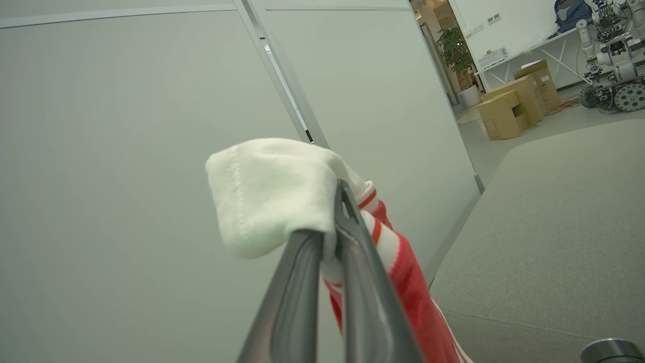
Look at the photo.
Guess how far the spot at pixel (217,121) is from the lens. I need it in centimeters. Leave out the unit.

58.5

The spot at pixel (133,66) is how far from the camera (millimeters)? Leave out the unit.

479

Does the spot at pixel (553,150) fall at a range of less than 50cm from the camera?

no

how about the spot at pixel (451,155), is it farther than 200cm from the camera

no

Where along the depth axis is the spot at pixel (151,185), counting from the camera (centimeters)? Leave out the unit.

49.6

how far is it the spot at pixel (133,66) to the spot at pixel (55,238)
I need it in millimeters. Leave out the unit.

356

